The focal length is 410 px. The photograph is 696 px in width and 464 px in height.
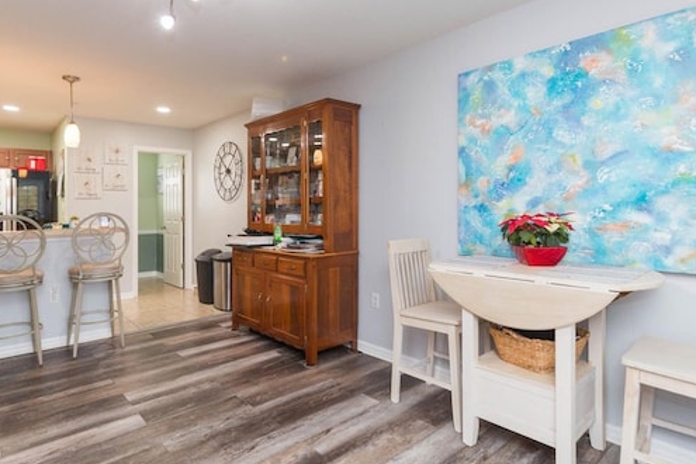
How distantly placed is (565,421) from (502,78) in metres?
1.83

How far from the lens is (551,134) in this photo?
234cm

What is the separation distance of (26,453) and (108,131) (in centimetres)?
416

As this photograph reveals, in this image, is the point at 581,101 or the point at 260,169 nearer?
the point at 581,101

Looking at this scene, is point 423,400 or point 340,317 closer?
point 423,400

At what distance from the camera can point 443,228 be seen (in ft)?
9.40

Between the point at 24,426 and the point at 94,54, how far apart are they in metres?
2.47

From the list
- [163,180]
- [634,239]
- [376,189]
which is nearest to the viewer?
[634,239]

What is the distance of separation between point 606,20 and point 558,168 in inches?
29.5

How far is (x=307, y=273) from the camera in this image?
3091mm

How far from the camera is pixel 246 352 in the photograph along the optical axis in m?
3.31

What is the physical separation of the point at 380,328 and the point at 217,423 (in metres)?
1.47

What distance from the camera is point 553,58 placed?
2.32 m

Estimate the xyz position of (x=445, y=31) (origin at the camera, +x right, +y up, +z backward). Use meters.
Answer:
(0.63, 1.33, -2.76)

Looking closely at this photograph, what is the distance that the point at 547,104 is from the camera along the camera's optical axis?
2.34 meters

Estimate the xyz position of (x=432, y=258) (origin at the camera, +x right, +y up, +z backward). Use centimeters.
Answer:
(57, -18, -292)

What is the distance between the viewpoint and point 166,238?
20.7 feet

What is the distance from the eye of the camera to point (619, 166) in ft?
6.98

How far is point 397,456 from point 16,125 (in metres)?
6.16

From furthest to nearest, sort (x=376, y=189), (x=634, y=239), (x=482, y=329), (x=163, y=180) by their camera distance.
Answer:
(x=163, y=180)
(x=376, y=189)
(x=482, y=329)
(x=634, y=239)

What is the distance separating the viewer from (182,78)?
344cm

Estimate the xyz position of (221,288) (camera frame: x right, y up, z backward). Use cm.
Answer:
(-145, -65, -461)

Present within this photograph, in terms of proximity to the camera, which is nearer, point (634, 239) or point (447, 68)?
point (634, 239)
